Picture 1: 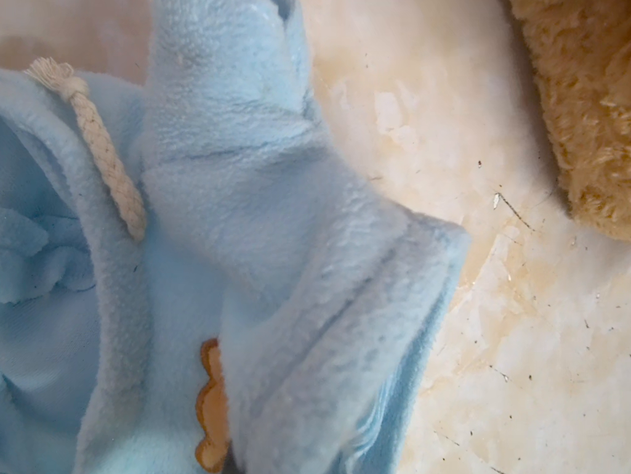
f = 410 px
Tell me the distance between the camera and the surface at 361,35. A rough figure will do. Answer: about 176 millimeters
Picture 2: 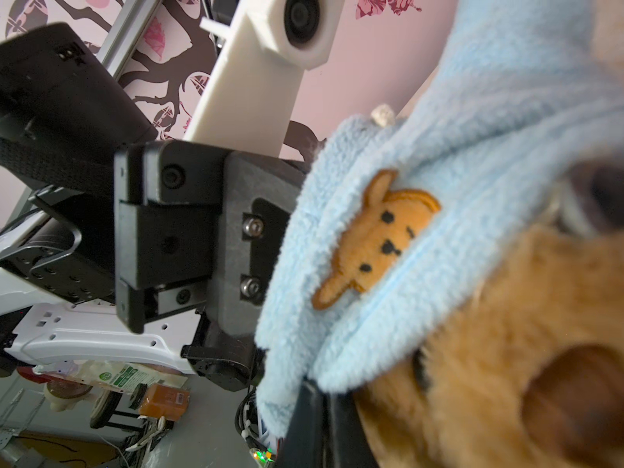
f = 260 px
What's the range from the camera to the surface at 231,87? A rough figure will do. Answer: about 105 millimeters
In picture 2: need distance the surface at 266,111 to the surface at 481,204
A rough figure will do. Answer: about 99 millimeters
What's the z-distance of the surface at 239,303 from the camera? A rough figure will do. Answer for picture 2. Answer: about 103 millimeters
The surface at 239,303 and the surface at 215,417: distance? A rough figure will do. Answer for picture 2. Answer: about 503 millimeters
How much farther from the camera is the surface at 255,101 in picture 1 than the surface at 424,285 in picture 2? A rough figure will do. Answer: 37 millimeters
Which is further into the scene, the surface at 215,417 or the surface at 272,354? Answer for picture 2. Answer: the surface at 215,417
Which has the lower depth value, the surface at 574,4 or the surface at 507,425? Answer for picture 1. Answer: the surface at 574,4
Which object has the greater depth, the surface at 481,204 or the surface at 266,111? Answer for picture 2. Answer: the surface at 266,111
